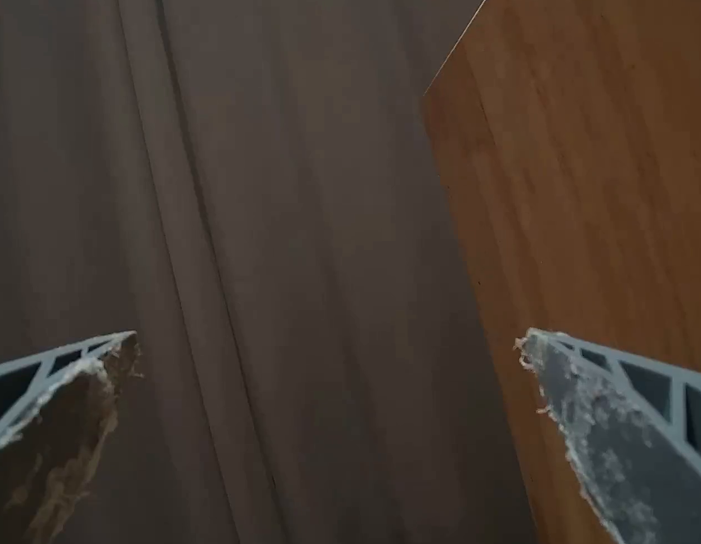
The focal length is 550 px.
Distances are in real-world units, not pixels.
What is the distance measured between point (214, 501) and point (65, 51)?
84.6 cm

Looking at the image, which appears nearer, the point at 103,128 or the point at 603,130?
the point at 603,130

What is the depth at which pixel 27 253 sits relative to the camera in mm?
914

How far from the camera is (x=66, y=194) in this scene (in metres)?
0.921

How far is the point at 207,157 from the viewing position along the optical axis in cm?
95.0

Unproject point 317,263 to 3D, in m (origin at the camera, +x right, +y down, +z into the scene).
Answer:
(-0.056, -0.010, 0.954)

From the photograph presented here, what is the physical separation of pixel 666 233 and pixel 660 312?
3.2 centimetres

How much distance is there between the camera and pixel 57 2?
0.927 metres

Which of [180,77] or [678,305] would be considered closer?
[678,305]

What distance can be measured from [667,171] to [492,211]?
0.167 meters

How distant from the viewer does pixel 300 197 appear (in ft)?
3.151

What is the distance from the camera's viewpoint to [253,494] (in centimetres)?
91.9

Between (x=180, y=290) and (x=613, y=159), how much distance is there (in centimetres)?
83.5

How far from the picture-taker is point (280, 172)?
961mm

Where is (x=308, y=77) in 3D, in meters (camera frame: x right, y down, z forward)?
(-0.076, -0.357, 0.972)

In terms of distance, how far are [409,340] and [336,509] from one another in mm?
303

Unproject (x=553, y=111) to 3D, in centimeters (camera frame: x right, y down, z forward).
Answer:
(8.5, -6.5, 21.7)

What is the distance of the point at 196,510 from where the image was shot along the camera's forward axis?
2.979 ft

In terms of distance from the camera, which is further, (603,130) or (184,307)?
(184,307)

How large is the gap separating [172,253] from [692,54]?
2.904 ft

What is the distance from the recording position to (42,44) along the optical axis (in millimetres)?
923
